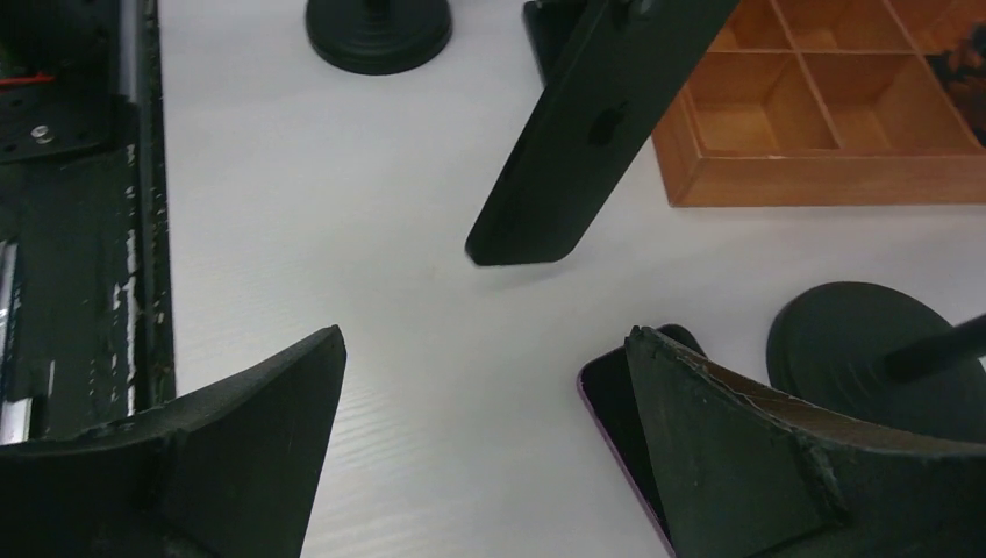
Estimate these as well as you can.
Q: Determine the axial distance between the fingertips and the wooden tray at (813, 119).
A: Roughly 195 mm
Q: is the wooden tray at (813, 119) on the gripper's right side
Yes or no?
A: Yes
